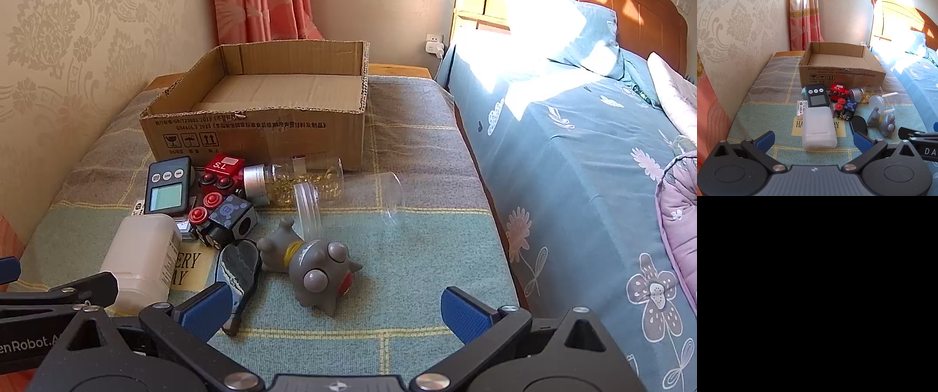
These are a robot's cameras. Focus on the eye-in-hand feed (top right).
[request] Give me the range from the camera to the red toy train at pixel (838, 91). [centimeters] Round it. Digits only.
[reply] 32
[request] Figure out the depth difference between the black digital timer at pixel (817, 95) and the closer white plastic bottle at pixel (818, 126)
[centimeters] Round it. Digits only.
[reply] 8
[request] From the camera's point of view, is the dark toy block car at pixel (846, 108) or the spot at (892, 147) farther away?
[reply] dark toy block car at pixel (846, 108)
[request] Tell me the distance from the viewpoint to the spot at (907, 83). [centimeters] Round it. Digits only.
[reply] 70
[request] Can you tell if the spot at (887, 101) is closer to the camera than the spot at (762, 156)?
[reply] Nope
